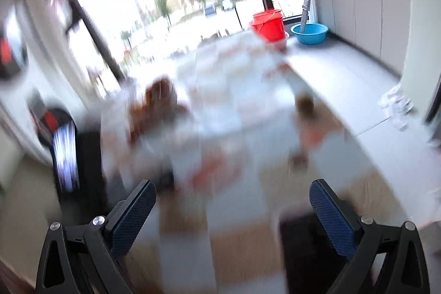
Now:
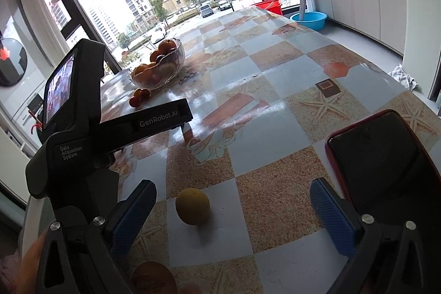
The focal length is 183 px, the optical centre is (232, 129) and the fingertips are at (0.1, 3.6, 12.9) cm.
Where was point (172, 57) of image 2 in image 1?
[165, 98]
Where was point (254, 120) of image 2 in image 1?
[229, 187]
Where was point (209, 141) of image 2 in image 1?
[192, 200]
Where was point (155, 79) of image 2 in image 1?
[150, 120]
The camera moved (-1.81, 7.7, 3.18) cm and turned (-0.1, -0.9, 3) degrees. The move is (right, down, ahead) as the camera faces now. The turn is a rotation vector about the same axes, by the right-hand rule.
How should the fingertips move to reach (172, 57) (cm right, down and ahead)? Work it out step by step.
Match in image 1: (165, 98)
Lens distortion: too large to triangulate
Depth by eye: about 29.1 cm
Right of the camera: about -10.5 cm
Down from the camera: about -12.6 cm
Offset = (right, down, depth) - fingertips = (-10.5, -12.6, 29.1) - (0.1, 3.6, 12.9) = (-10.6, -16.2, 16.2) cm
Between the fingers? no
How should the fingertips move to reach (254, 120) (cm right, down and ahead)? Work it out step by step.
Match in image 1: (229, 187)
Lens distortion: small
With the camera's turn undone = (229, 187) rotated by (0.1, 0.9, -3) degrees = (235, 187)
Parallax in y = 187 - 120 = 67 px
Pixels from centre = 187 - 129 = 58 px
Depth = (focal length * move down - pixels from centre * move ahead) / parallax = (183 * 7.7 - 58 * 3.18) / 67 = (1409.1 - 184.44) / 67 = 1224.66 / 67 = 18.3 cm
Right of the camera = (x - centre x) * depth / focal length = (254 - 232) * 18.3 / 183 = 2.2 cm
Down from the camera = (y - centre y) * depth / focal length = (120 - 129) * 18.3 / 183 = -0.9 cm
Offset = (right, down, depth) - fingertips = (2.2, -0.9, 18.3) - (0.1, 3.6, 12.9) = (2.1, -4.5, 5.4) cm
Between the fingers? no
